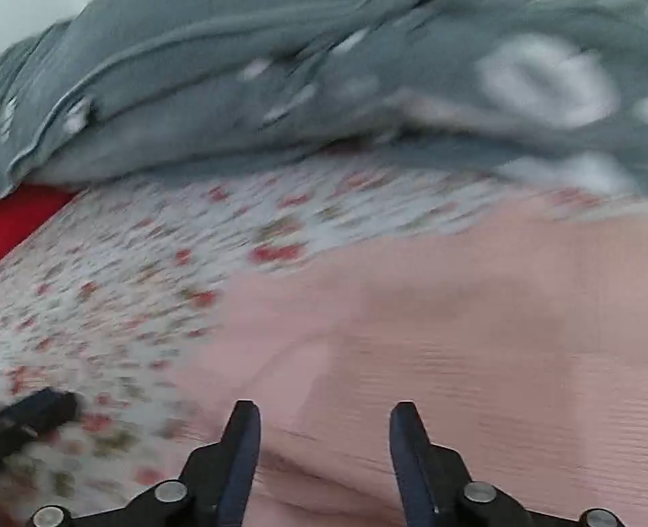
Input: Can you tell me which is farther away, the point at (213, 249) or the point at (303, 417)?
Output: The more distant is the point at (213, 249).
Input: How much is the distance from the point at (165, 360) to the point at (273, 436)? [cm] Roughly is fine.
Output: They're about 12 centimetres apart.
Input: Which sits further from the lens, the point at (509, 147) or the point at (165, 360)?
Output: The farther one is the point at (509, 147).
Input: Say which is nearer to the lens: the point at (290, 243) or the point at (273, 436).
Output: The point at (273, 436), it seems.
